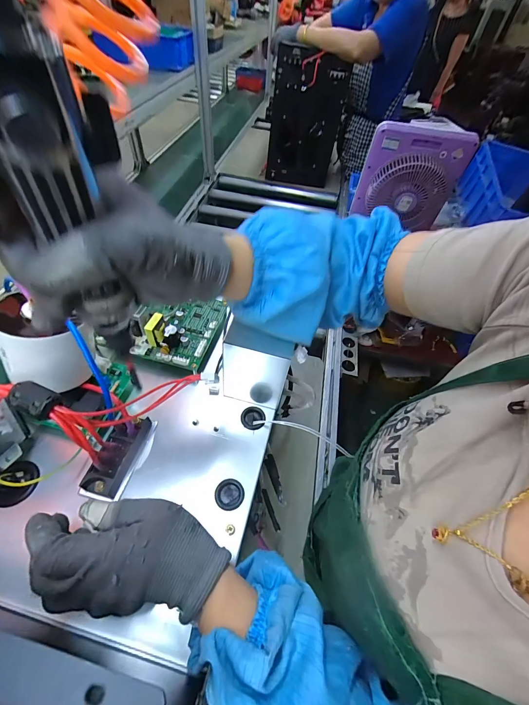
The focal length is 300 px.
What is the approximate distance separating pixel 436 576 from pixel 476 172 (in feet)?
4.937

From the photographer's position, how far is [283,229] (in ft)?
0.798

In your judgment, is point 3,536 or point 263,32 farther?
point 263,32

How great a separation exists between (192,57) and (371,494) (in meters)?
1.343

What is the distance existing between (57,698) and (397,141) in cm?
122.4

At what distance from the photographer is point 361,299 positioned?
0.291m

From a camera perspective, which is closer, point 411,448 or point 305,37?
point 411,448

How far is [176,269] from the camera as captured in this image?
18.5 cm

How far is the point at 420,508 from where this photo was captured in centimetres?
20.7

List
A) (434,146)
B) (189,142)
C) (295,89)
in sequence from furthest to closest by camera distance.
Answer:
(189,142) → (295,89) → (434,146)

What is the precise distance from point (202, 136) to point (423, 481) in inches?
59.32

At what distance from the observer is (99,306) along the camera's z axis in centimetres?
18.8

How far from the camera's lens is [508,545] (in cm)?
15.8

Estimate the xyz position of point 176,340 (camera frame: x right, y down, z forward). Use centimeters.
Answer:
(-11.4, -1.5, 38.9)

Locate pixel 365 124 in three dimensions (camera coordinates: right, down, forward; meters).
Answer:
(0.433, -0.978, 1.292)

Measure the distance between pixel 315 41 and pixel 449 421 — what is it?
1313mm

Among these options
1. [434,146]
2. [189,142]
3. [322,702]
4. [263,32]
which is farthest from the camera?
[263,32]

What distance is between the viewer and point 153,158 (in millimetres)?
1334

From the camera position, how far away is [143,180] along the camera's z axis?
1413 mm

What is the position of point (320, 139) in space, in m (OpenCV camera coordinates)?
(0.232, -0.875, 1.241)

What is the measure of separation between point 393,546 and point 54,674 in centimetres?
19.2

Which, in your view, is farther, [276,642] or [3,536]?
[3,536]

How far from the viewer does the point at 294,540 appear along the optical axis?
55.0cm
